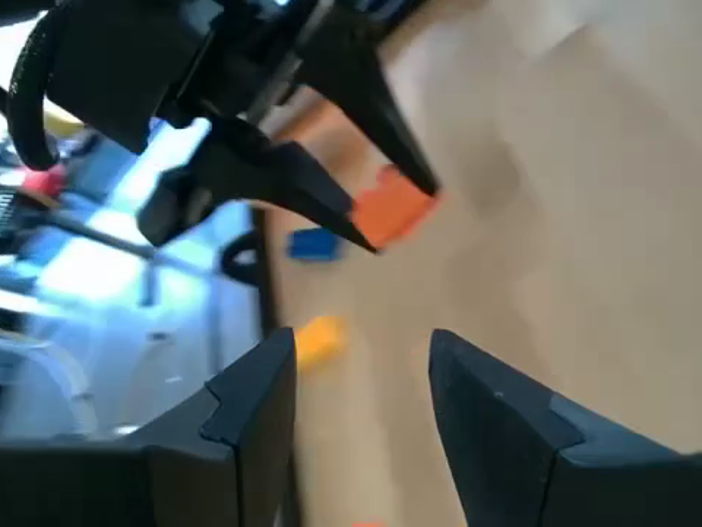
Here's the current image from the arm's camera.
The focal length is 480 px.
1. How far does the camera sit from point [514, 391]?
approx. 0.076 m
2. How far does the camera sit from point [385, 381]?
approx. 0.406 m
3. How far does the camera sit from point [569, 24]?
approx. 0.404 m
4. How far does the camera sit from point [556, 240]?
approx. 0.347 m
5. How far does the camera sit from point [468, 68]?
approx. 0.466 m
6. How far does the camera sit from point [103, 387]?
approx. 2.883 m
